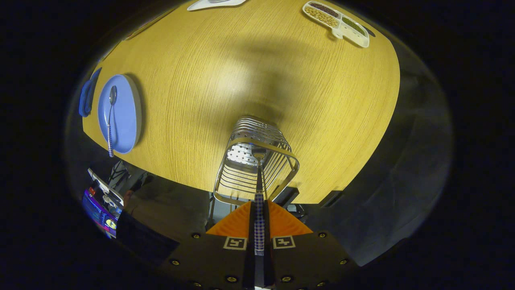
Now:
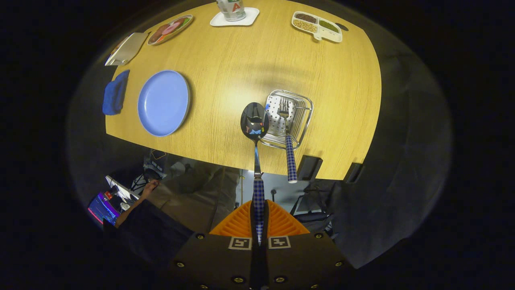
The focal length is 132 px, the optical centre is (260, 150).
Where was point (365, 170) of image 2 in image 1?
[344, 195]
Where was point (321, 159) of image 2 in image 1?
[297, 189]
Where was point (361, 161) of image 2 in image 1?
[342, 189]
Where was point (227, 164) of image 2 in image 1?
[193, 185]
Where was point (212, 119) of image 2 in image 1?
[168, 139]
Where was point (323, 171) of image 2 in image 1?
[298, 198]
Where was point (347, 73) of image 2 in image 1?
[362, 90]
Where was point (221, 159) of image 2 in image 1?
[185, 179]
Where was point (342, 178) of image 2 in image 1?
[317, 202]
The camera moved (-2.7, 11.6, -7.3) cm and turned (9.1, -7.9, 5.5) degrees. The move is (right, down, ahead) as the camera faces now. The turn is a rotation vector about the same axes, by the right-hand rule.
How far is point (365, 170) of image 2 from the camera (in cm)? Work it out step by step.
Same point in image 1: (344, 195)
Lens distortion: too large to triangulate
Estimated depth ≈ 36.2 cm
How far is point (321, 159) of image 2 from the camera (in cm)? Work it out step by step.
Same point in image 1: (297, 189)
Lens distortion: too large to triangulate
Estimated depth ≈ 33.6 cm
